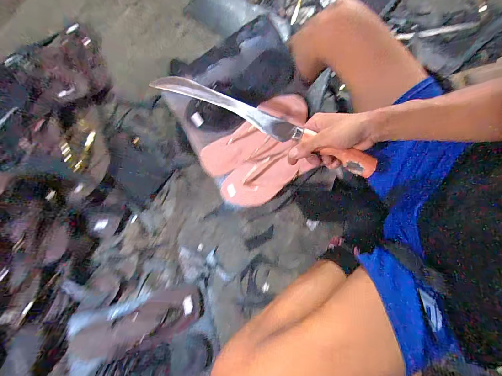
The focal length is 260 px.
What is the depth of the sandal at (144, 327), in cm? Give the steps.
Edge pixels: (67, 344), (204, 304)
Real size ≈ 27.9 cm
Apparent size = √((204 - 67)² + (344 - 304)²) = 143 px
Distance = focal length · real size / apparent size = 260 · 27.9 / 143 = 50.7 cm
